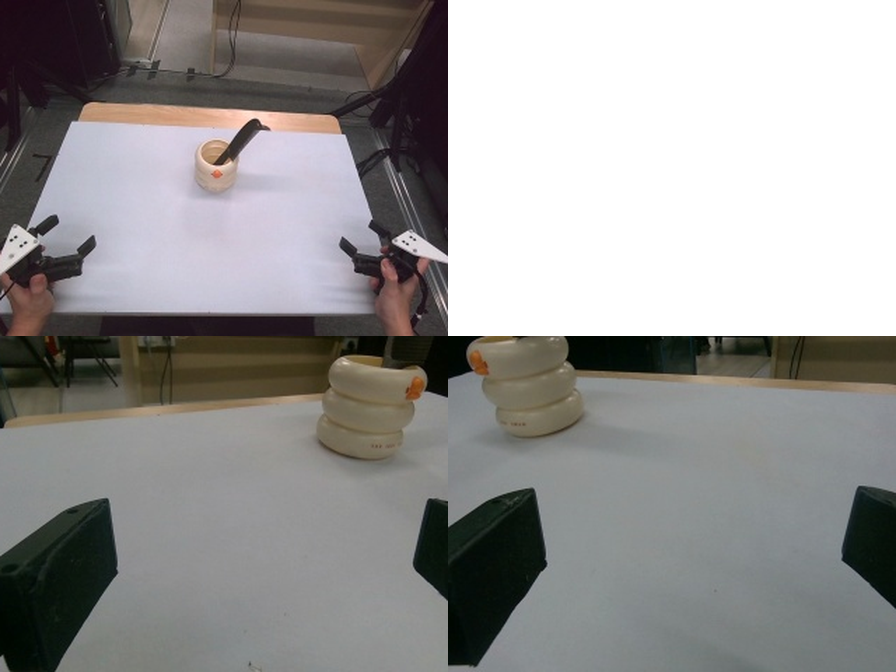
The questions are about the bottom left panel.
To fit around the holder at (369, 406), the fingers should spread 9.8 cm.
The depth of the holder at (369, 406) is 32.0 cm.
